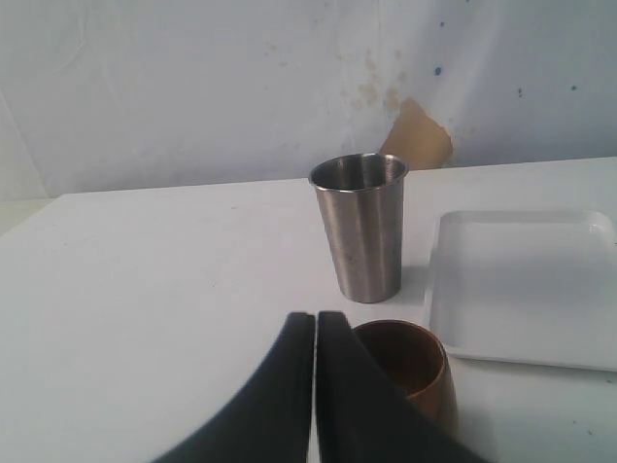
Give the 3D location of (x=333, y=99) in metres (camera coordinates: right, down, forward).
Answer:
(0.039, -0.203, 0.730)

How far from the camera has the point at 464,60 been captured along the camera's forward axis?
0.678m

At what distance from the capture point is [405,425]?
0.071 meters

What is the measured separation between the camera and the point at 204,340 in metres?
0.421

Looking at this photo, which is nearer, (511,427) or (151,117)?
(511,427)

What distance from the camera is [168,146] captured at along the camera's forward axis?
79.9 cm

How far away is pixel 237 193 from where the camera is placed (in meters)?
0.717

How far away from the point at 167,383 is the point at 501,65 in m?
0.598

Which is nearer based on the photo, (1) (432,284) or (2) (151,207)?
(1) (432,284)

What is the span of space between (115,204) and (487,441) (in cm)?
61.7

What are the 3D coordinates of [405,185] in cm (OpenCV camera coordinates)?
(13.5, -6.4, 66.3)

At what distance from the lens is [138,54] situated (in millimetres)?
726

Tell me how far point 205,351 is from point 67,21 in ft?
1.916

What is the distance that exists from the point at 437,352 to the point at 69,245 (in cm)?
52.9

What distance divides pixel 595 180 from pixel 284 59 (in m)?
0.451

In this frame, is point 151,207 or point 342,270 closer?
point 342,270

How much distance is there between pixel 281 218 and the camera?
620mm

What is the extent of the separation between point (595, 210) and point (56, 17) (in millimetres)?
767

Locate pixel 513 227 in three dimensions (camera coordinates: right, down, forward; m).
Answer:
(0.221, -0.005, 0.519)

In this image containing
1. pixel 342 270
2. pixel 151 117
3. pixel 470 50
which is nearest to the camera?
pixel 342 270

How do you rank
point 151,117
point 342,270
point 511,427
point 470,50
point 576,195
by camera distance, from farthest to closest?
point 151,117 → point 470,50 → point 576,195 → point 342,270 → point 511,427

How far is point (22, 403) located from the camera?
0.383m

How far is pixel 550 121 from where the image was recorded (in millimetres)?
703
